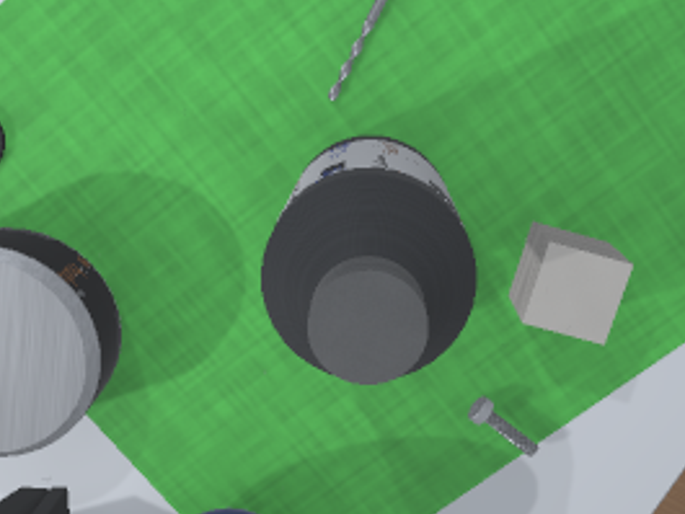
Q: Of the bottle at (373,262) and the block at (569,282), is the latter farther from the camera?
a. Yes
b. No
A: a
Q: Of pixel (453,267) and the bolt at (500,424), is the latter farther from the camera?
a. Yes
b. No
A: a
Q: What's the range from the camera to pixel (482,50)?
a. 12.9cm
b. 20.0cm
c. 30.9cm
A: c
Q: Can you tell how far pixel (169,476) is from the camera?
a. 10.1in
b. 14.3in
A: b
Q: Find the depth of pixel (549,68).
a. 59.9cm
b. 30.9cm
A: b
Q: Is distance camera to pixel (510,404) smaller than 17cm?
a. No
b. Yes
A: a
